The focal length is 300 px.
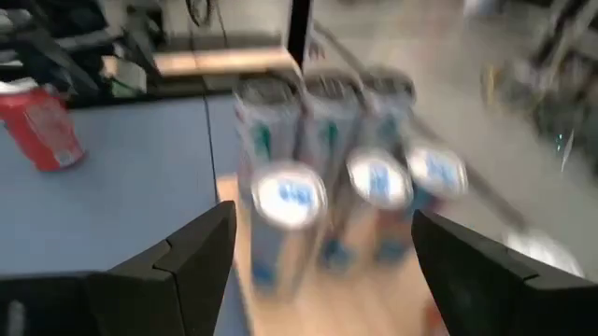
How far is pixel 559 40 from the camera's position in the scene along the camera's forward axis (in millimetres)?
2587

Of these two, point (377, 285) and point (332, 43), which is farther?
point (332, 43)

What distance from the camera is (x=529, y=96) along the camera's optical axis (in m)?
2.599

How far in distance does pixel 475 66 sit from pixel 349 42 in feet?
4.195

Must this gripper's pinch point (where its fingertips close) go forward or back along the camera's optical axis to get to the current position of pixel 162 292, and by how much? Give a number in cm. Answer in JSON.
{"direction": "back", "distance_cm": 5.2}

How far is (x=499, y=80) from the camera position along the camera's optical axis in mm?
2839

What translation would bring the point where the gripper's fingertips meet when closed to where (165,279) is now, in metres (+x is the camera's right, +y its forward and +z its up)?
(-0.037, -0.051, -0.003)

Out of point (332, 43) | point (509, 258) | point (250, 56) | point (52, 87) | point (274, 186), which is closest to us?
point (509, 258)

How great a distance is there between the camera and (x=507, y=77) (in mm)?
2852

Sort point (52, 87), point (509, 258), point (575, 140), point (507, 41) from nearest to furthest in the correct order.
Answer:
point (509, 258) → point (52, 87) → point (575, 140) → point (507, 41)

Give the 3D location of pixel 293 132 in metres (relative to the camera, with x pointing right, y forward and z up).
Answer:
(-0.008, 0.282, 0.035)

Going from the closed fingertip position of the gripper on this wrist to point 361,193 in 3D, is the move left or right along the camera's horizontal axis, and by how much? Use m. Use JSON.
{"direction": "right", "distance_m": 0.033}

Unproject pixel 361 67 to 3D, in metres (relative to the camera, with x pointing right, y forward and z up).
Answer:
(0.513, 2.641, 0.890)

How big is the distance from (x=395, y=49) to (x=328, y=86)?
3059 millimetres

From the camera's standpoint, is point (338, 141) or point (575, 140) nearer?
point (338, 141)

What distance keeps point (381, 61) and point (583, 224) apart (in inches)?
75.05

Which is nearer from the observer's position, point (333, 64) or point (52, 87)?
point (52, 87)

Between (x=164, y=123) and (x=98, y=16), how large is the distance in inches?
7.34

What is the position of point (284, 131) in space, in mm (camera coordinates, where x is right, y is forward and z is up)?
(-16, 267, 34)

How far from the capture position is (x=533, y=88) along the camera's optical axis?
2.592 m

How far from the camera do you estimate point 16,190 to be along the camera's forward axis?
37.9 cm

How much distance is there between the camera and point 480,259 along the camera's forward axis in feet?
0.239

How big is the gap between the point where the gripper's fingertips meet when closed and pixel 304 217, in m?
0.094

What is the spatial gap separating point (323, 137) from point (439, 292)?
206mm

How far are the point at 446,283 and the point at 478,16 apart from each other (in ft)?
16.021

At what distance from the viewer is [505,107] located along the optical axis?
2.518 metres

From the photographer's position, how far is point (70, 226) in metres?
0.357
